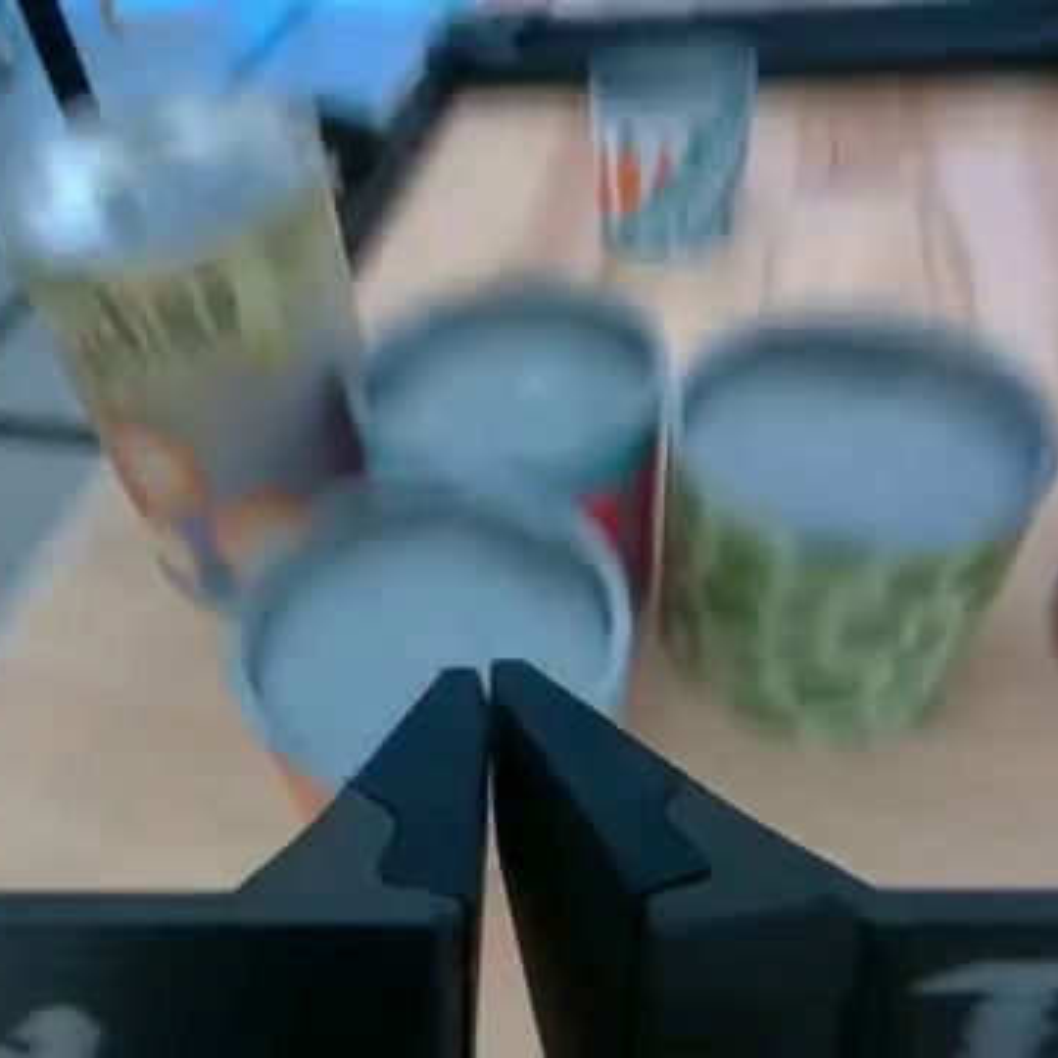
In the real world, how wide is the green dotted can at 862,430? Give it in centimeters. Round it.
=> 6 centimeters wide.
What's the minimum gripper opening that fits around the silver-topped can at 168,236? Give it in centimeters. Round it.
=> That'd be about 6 centimeters.
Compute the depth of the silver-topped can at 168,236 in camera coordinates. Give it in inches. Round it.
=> Maybe 6 inches.
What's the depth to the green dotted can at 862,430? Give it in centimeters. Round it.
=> Approximately 16 centimeters.
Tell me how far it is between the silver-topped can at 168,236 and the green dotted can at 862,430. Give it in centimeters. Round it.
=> The distance is about 12 centimeters.
